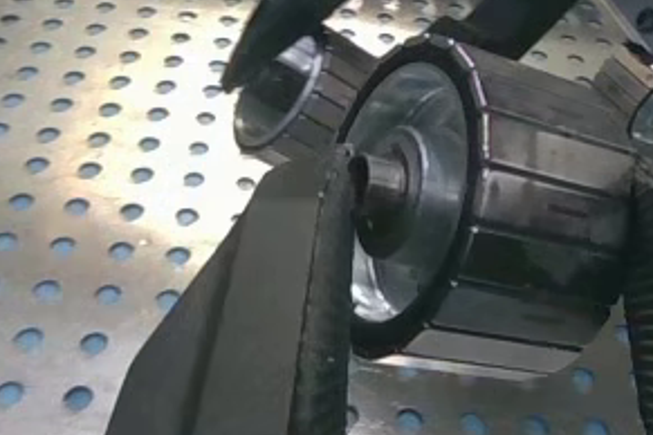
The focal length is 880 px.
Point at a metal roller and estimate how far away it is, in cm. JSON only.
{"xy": [492, 162], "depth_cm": 8.9}
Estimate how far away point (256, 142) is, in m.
0.227
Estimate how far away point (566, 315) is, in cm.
9.0
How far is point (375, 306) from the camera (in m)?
0.101
